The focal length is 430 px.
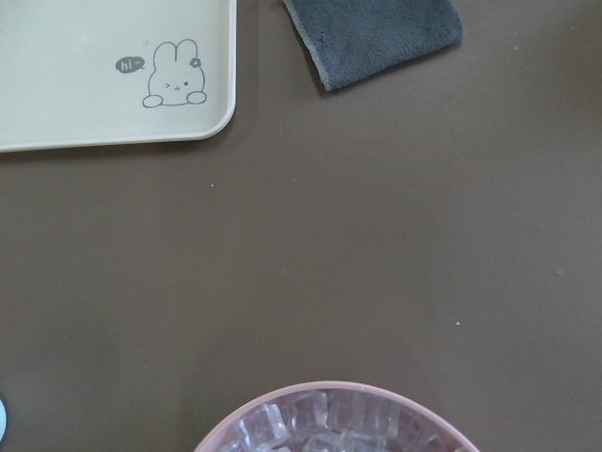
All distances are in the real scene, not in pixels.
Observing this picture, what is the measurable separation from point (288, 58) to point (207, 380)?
10.96 inches

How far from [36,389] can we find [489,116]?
439 mm

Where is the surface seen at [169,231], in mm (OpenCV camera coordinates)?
(-113, 6, 372)

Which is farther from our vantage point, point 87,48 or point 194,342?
point 87,48

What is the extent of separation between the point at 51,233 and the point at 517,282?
0.39m

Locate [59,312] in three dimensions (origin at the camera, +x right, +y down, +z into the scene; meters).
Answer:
(-0.210, 0.076, 0.376)

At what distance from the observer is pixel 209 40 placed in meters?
0.39

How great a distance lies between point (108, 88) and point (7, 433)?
31.2 cm

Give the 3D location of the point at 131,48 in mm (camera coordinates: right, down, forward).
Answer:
(-158, -163, 403)

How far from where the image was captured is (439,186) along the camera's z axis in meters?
0.34

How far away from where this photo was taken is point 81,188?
0.39 metres

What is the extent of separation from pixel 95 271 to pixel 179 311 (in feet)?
0.28

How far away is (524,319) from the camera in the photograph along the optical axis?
0.32 metres

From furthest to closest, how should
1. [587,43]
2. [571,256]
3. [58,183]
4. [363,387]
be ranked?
1. [58,183]
2. [587,43]
3. [571,256]
4. [363,387]

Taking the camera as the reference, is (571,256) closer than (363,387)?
No

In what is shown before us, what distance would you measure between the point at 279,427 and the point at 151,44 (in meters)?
0.34

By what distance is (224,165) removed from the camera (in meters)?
0.37

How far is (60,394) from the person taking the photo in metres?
0.36

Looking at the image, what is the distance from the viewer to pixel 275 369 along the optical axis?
34.2 cm

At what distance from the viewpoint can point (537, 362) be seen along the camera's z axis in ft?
1.03

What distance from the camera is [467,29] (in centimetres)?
35.9

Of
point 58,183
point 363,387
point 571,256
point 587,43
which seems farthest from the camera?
point 58,183
